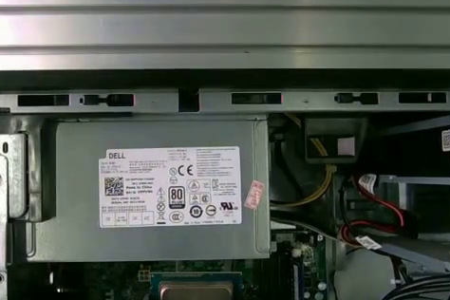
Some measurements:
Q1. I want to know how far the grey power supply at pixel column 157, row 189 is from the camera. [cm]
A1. 20.6

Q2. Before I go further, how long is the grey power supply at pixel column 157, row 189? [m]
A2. 0.116

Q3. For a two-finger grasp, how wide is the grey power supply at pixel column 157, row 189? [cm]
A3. 7.7

